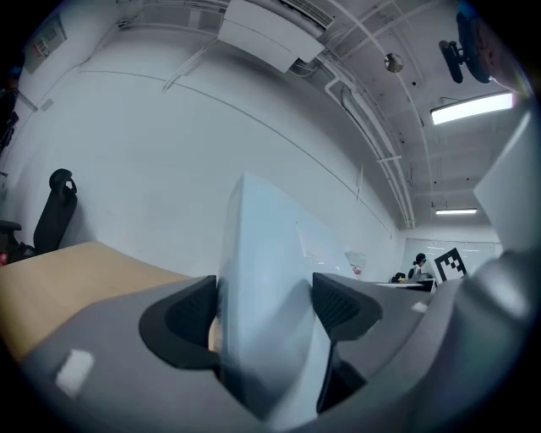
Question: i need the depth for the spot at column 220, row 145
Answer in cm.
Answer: approx. 85.1 cm

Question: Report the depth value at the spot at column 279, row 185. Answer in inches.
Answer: approx. 42.4 in

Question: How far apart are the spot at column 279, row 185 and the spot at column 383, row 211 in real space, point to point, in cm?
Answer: approx. 278.4 cm

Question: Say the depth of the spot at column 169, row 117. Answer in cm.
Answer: approx. 66.2 cm

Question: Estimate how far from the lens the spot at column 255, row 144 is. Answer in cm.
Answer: approx. 97.9 cm

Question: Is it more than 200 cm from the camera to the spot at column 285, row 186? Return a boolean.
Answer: false

